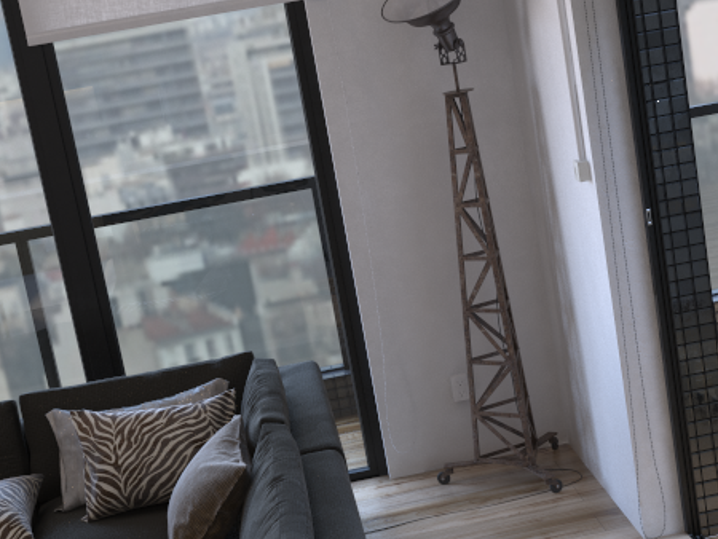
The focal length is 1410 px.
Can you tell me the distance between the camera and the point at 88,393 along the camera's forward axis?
4654 mm

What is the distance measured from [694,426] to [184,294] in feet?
6.29

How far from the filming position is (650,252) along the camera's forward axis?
4.18 metres

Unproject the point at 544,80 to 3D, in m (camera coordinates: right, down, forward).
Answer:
(0.60, -0.61, 4.56)

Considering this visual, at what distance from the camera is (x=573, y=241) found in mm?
4587

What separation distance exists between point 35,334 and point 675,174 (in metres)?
2.38

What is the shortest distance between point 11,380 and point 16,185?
710 millimetres

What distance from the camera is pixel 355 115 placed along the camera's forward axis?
5.03 m

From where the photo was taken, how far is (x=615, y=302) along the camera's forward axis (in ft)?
13.8

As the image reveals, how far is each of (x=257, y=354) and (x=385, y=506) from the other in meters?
0.74

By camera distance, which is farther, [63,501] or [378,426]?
[378,426]

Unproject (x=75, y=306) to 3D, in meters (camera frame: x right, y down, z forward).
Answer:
(-1.02, 0.14, 5.13)

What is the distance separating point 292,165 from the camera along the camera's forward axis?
5126mm

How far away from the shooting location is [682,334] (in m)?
4.26

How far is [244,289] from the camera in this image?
204 inches

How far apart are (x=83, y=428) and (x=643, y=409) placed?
172 cm

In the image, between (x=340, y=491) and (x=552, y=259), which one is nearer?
(x=340, y=491)

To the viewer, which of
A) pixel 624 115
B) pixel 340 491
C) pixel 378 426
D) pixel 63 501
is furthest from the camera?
pixel 378 426

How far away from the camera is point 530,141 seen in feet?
16.3

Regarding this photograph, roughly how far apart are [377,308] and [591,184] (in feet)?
4.00

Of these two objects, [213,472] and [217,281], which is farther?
[217,281]

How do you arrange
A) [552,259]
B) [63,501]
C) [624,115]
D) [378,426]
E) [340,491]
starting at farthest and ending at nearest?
[378,426], [552,259], [63,501], [624,115], [340,491]

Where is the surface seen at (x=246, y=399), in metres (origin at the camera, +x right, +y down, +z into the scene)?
(-0.35, 0.40, 4.37)
